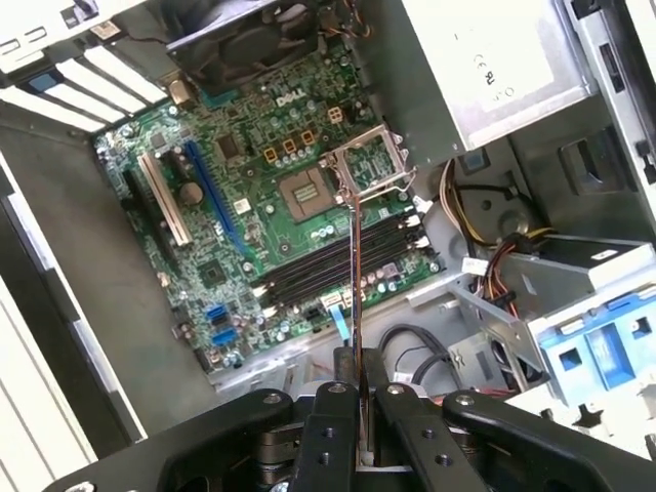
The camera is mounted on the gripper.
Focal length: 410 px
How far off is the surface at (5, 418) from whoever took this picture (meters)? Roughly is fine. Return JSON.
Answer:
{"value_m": 0.40}
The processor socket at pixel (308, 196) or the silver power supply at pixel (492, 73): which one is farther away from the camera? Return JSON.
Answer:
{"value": "processor socket"}
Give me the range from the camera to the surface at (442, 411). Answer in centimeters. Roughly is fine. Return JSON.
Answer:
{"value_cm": 11}
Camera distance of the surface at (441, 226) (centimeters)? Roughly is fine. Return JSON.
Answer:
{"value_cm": 38}
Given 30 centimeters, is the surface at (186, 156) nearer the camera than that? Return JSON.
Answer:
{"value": false}
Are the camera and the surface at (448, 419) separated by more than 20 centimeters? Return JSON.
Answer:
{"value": false}
